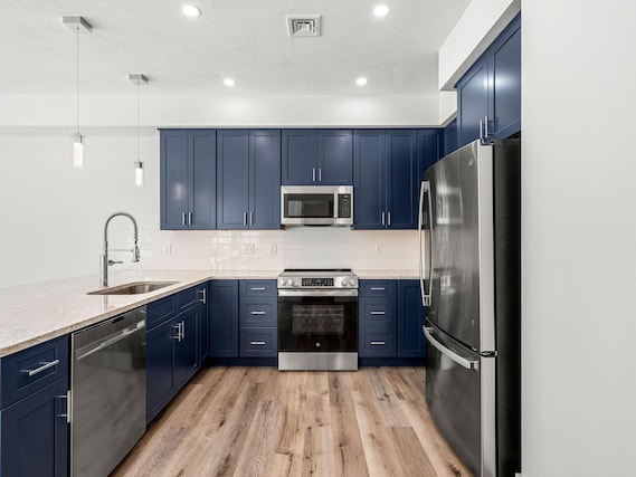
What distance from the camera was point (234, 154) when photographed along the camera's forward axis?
13.0 ft

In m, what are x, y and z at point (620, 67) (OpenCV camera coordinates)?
(0.97, -0.55, 1.19)

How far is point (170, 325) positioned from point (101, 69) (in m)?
2.36

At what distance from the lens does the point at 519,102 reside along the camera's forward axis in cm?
190

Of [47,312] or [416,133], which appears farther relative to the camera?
[416,133]

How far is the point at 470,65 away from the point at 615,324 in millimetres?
1952

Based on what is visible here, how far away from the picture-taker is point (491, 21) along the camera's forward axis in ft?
6.71

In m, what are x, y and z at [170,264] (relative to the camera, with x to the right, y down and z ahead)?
(-1.73, 0.30, 4.28)

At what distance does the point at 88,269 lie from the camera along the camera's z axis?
4.28m

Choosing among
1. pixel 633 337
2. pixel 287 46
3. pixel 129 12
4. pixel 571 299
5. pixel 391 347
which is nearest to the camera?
pixel 633 337

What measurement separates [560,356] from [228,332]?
2946mm

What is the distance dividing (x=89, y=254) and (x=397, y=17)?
13.2 ft

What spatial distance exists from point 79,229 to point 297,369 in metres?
3.01

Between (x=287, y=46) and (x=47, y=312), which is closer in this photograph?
(x=47, y=312)

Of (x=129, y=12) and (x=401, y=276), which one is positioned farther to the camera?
(x=401, y=276)

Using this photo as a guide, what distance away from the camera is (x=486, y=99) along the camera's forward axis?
2265mm

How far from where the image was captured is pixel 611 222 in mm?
1238

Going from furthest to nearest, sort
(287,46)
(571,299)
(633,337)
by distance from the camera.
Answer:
(287,46) → (571,299) → (633,337)

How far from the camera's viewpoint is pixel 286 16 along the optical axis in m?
2.47

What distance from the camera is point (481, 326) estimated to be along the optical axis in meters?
1.84

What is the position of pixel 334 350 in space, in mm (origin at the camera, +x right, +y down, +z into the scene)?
(161, 1097, 3610)

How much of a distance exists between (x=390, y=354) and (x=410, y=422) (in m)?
1.18

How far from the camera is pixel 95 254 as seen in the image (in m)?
4.27
